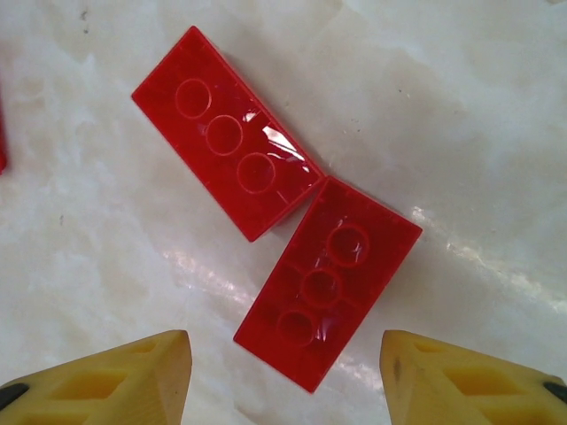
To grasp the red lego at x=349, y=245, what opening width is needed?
0.032 meters

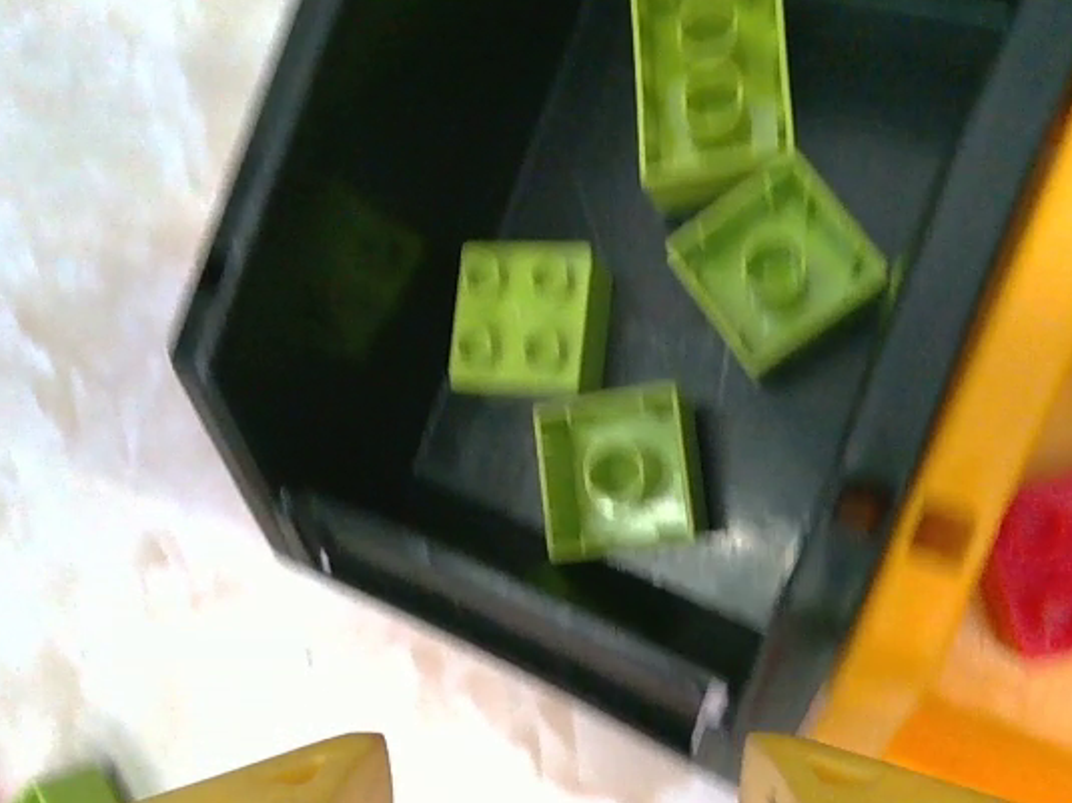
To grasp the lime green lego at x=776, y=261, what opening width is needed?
0.033 meters

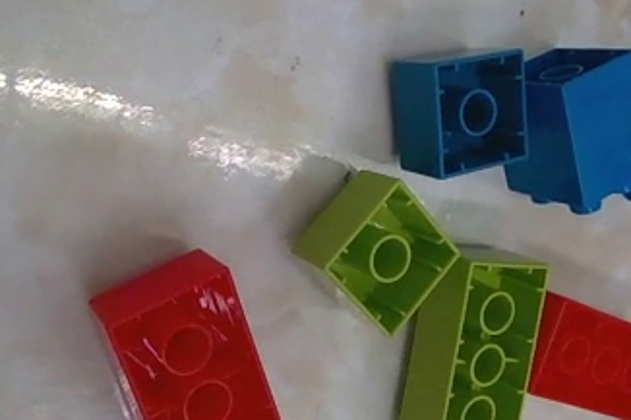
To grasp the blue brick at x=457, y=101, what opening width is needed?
0.037 meters

